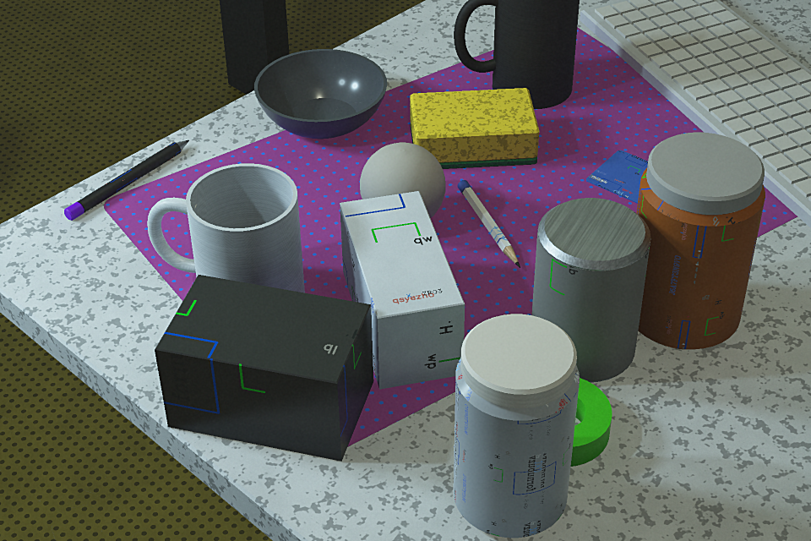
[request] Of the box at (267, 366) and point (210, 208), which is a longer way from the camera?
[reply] Point (210, 208)
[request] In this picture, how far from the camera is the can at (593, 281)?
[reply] ~88.8 cm
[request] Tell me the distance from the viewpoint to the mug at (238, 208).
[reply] ~101.2 cm
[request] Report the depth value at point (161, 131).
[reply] ~276.9 cm
